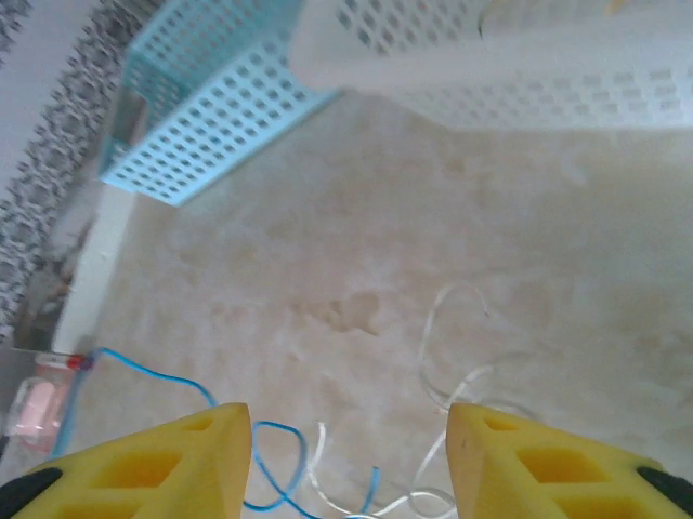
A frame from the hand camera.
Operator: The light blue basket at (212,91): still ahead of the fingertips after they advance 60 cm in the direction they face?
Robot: no
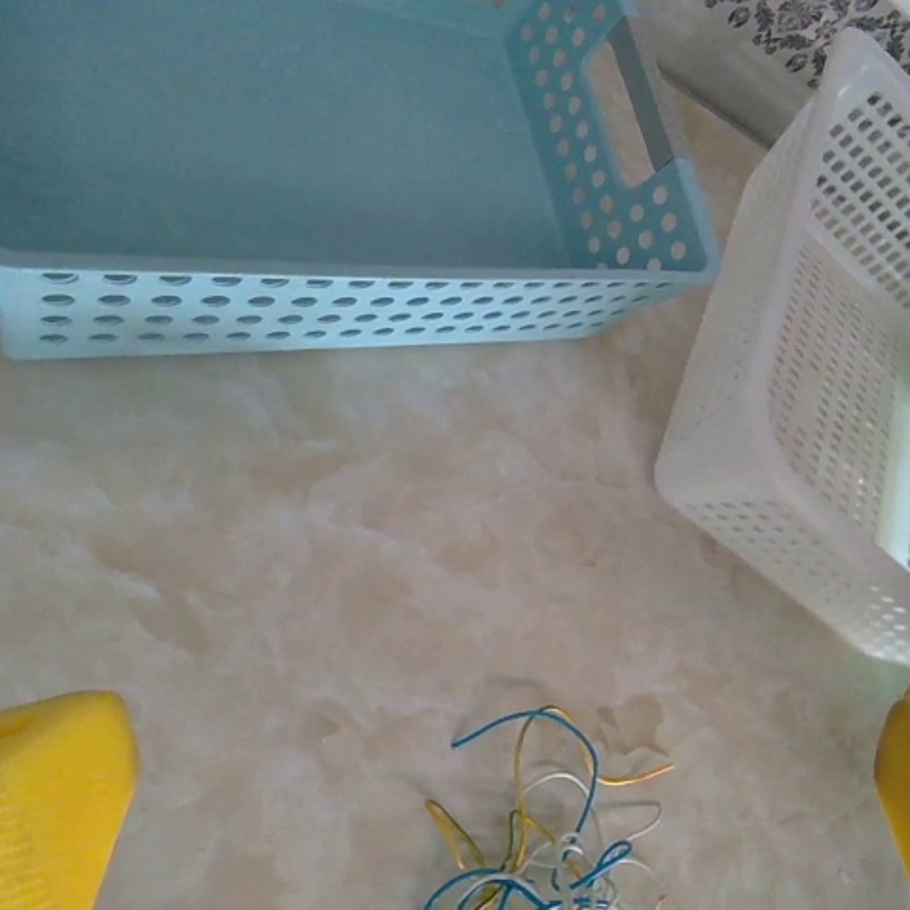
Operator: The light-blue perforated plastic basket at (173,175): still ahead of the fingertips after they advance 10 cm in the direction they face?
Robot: yes
